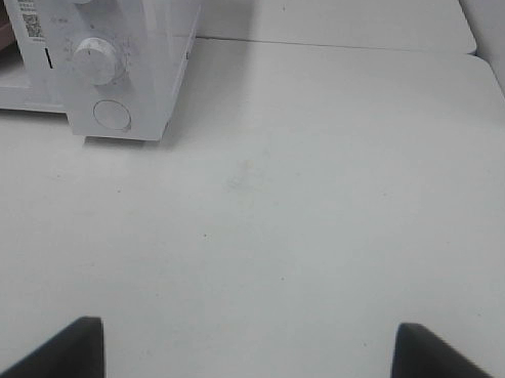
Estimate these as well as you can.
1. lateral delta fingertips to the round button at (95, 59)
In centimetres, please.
12.6 left
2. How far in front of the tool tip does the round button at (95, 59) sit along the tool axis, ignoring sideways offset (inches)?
14.1
